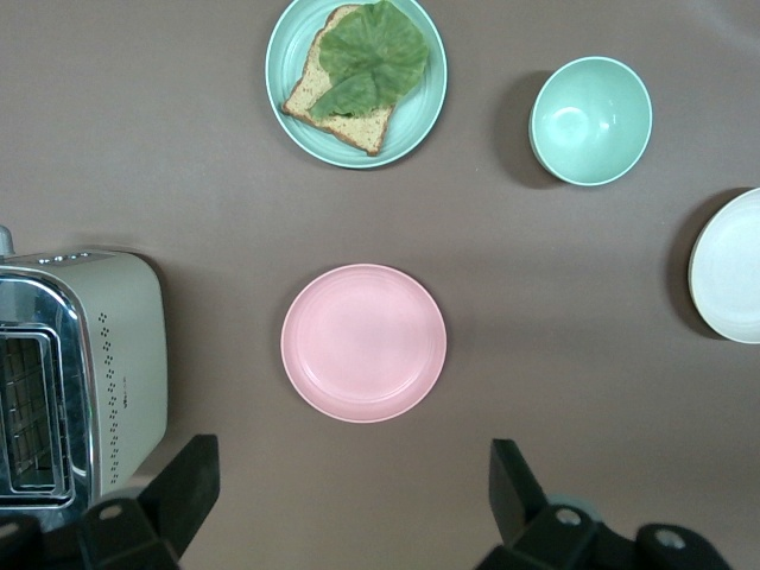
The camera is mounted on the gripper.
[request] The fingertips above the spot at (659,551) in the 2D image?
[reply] Yes
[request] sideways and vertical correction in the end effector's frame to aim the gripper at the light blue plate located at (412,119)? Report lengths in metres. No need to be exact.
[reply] Right: 0.04 metres / up: 0.23 metres
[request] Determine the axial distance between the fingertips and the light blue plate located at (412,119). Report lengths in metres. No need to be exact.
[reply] 0.38 metres
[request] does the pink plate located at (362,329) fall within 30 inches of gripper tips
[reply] Yes
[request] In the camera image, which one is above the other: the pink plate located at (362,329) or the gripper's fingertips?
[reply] The pink plate located at (362,329)
